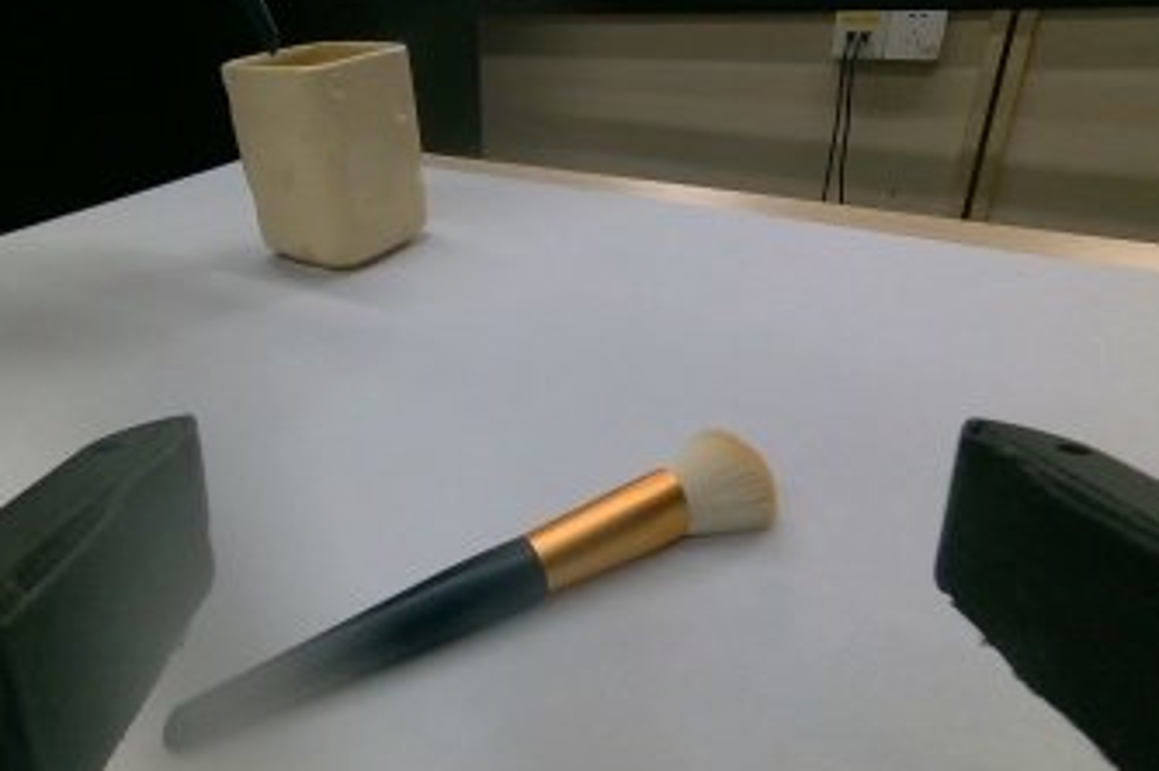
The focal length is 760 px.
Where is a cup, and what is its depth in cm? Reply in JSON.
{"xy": [320, 98], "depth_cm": 37.2}
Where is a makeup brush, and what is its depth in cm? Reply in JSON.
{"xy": [709, 494], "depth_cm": 21.2}
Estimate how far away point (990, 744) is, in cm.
15.9
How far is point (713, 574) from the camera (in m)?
0.208
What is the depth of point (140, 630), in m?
0.073
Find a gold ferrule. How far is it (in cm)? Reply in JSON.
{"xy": [629, 522], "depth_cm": 20.7}
